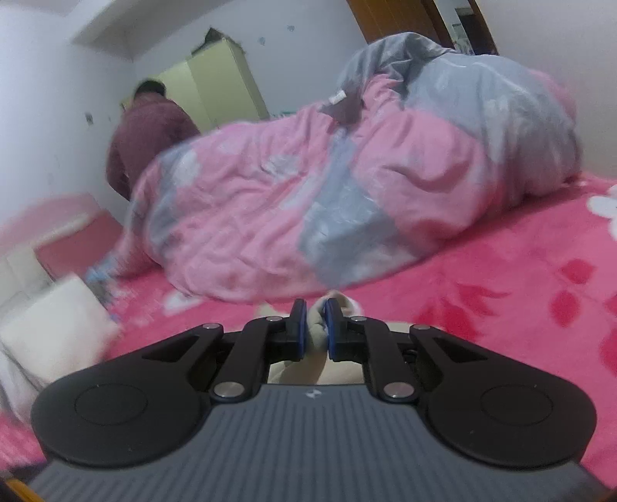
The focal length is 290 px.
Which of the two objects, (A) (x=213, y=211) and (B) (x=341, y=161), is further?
(A) (x=213, y=211)

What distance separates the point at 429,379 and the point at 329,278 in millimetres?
358

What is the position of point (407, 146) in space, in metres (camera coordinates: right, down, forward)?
(0.141, -0.139, 0.400)

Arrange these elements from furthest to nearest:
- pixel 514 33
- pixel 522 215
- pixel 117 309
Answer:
pixel 514 33 → pixel 117 309 → pixel 522 215

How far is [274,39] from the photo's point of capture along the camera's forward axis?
6.459 feet

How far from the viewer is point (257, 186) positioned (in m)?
0.64

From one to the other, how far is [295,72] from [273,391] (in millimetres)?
2452

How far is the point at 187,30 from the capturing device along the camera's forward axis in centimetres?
191.4

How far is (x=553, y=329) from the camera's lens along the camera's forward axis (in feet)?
0.61

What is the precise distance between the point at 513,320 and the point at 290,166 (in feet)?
1.81

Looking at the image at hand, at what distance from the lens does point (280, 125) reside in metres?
0.73

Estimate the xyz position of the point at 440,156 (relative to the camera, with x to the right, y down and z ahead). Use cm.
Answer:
(18.7, -12.3, 38.1)

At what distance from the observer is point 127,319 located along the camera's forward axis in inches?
22.46

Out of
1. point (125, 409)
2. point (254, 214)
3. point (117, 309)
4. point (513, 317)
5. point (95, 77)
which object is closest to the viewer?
point (125, 409)

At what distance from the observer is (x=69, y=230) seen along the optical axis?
3.488ft

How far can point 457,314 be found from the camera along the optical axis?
10.45 inches

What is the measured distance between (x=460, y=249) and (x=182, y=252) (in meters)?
0.59

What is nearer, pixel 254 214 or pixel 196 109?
pixel 254 214

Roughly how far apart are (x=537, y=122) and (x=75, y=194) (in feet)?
6.40

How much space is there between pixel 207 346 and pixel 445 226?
387 mm

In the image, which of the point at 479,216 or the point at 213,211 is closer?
the point at 479,216

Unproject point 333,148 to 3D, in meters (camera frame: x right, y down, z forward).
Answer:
(0.037, -0.169, 0.515)

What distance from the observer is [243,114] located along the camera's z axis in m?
1.90
